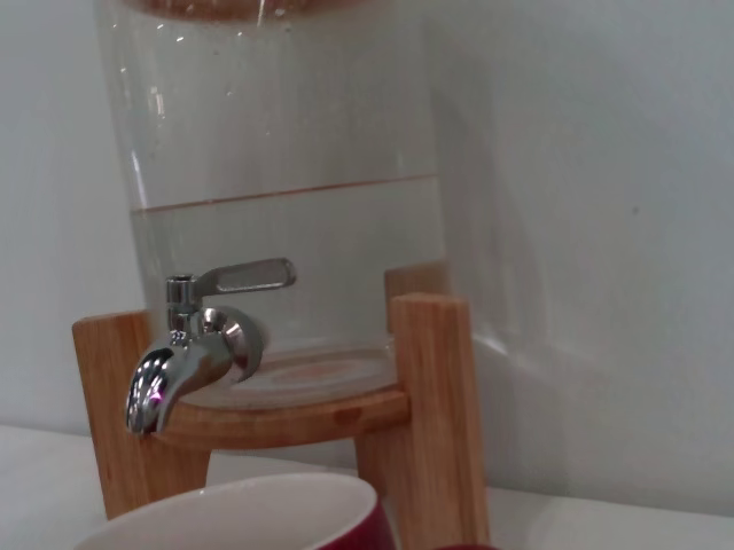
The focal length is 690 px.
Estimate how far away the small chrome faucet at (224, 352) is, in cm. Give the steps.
Real span ≈ 3.9 cm
Endpoints: (170, 329), (257, 366)
Span in the image = √((257 - 170)² + (366 - 329)²) = 95 px
Depth = focal length · real span / span in the image = 690 · 3.9 / 95 = 28.3 cm
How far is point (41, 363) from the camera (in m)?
0.640
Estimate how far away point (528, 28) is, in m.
0.371
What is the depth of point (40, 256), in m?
0.609
